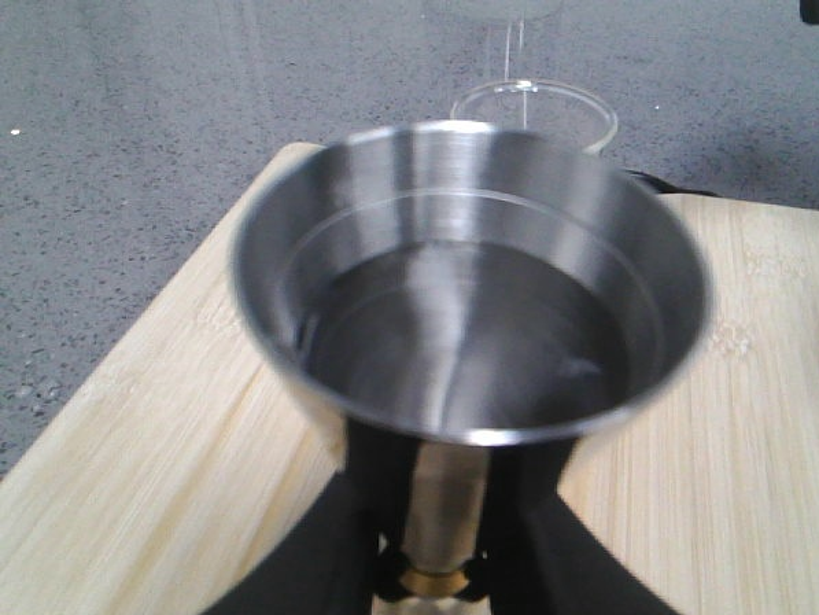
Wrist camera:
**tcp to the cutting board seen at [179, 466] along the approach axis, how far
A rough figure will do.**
6 cm

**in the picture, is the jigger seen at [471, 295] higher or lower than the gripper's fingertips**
higher

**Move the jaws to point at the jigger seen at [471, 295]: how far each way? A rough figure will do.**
right: 0 cm and up: 4 cm

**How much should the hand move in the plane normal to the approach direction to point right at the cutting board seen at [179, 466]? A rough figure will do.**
left: 7 cm and down: 3 cm

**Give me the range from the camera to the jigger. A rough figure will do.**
9 cm

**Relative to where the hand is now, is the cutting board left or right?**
left

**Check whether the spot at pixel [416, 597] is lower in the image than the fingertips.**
yes

